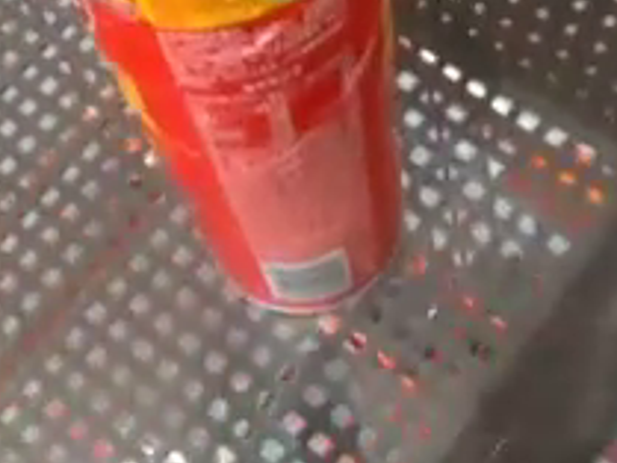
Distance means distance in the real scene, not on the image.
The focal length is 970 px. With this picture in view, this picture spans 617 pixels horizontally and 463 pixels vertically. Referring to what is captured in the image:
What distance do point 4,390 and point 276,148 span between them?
15.9cm

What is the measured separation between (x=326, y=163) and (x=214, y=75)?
50 mm

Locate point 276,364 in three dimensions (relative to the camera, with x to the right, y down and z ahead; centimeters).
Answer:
(-1.1, 4.4, 32.4)

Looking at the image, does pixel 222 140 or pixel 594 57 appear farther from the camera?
pixel 594 57

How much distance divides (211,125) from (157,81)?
17 millimetres

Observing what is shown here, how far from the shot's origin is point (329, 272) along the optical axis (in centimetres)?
30.0

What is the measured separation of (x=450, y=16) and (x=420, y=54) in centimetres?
2.2

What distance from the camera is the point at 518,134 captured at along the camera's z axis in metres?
0.338

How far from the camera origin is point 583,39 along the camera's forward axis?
0.313 metres

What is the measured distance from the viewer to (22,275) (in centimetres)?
34.2

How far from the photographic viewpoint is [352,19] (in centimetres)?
19.8

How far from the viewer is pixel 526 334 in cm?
31.6

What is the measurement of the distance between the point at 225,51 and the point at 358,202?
0.291ft

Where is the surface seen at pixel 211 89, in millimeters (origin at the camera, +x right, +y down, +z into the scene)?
(-20, -29, 201)

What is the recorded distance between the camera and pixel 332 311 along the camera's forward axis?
32.7 cm

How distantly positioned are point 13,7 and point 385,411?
0.690ft

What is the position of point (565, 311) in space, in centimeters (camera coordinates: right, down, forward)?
(8.1, 2.5, 31.1)

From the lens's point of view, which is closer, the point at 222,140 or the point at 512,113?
the point at 222,140

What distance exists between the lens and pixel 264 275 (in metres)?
0.301

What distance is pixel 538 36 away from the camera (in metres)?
0.325
